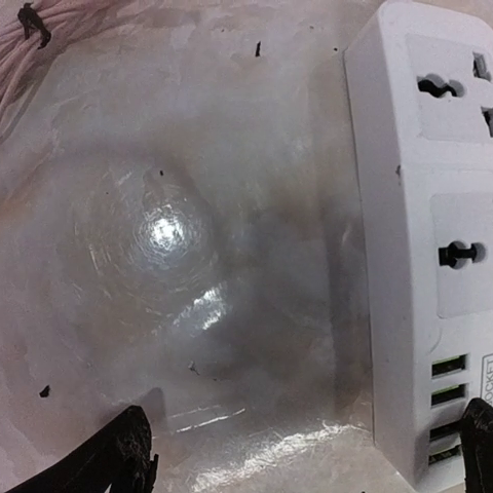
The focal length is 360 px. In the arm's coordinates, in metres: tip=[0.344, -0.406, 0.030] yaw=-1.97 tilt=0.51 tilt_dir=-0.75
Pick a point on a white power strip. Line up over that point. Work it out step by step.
White power strip: pixel (444, 168)
Where the gripper would land: (291, 397)
Gap right in the picture ≈ 0.039 m
Gap up in the picture ≈ 0.072 m
Picture right, in the arm's axes = (cos(yaw), sin(yaw)) = (cos(-1.97), sin(-1.97)) = (-0.389, -0.921)
Picture up, in the arm's axes = (-sin(yaw), cos(yaw)) = (0.921, -0.389)
Move = gap right × picture right + gap up × picture up = 0.039 × (-0.389, -0.921) + 0.072 × (0.921, -0.389) = (0.051, -0.064) m
New position = tip + move = (0.344, -0.406) + (0.051, -0.064) = (0.395, -0.470) m
Distance to move = √(0.051² + (-0.064)²) = 0.082 m
Already lined up (within 0.02 m)? 0.082 ≥ 0.02, so no
